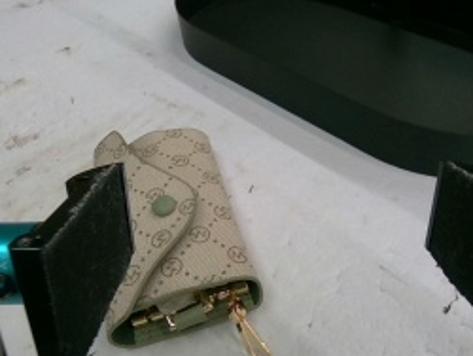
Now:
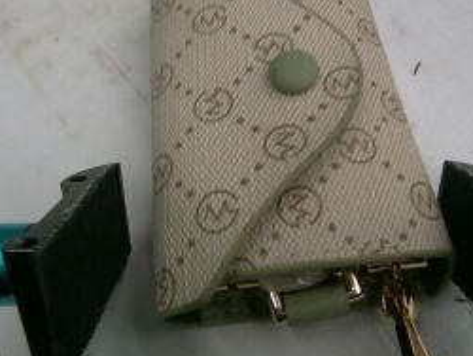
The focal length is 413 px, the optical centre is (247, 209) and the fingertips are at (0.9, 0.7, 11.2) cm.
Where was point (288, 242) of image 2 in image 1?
[167, 284]
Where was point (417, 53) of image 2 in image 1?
[251, 181]
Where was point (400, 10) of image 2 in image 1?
[240, 159]
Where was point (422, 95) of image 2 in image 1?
[254, 203]
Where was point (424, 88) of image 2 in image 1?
[255, 198]
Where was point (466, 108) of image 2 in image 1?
[278, 206]
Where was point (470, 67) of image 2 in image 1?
[280, 183]
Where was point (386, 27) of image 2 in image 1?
[233, 170]
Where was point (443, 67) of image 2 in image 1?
[266, 186]
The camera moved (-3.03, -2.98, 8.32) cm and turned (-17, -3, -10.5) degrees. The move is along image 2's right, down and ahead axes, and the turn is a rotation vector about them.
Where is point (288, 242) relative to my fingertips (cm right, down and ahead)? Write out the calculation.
Same point in image 1: (167, 284)
Lens distortion: small
With the camera's turn undone = (167, 284) rotated by (17, 3, 10.5) degrees = (189, 147)
Disparity in x = 189 − 288 = -99 px
Pixels from centre = 189 − 247 = -58 px
Depth = (focal length × move right − pixels from centre × move ahead) / disparity = (413 × (-3.03) − (-58) × 8.32) / (-99) = (-1251.39 − (-482.56)) / (-99) = -768.83 / (-99) = 7.8 cm
Right of the camera = (x − centre x) × depth / focal length = (288 − 247) × 7.8 / 413 = 0.8 cm
Down from the camera = (y − centre y) × depth / focal length = (242 − 209) × 7.8 / 413 = 0.6 cm
From the fingertips = (right, down, depth) − fingertips = (0.8, 0.6, 7.8) − (0.9, 0.7, 11.2) = (-0.1, -0.1, -3.4) cm
If I closed now, would that point be between the fingertips? maybe
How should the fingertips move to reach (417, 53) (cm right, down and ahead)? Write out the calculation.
Same point in image 1: (251, 181)
Lens distortion: small
With the camera's turn undone = (251, 181) rotated by (17, 3, 10.5) degrees = (291, 55)
Disparity in x = 291 − 417 = -126 px
Pixels from centre = 291 − 247 = 44 px
Depth = (focal length × move right − pixels from centre × move ahead) / disparity = (413 × (-3.03) − 44 × 8.32) / (-126) = (-1251.39 − 366.08) / (-126) = -1617.47 / (-126) = 12.8 cm
Right of the camera = (x − centre x) × depth / focal length = (417 − 247) × 12.8 / 413 = 5.3 cm
Down from the camera = (y − centre y) × depth / focal length = (53 − 209) × 12.8 / 413 = -4.8 cm
From the fingertips = (right, down, depth) − fingertips = (5.3, -4.8, 12.8) − (0.9, 0.7, 11.2) = (4.4, -5.5, 1.6) cm
If I closed now, would that point be between the fingertips? no
